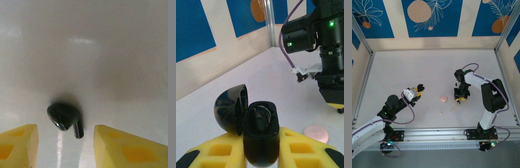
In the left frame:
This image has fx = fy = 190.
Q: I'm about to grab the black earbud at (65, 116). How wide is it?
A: 1.5 centimetres
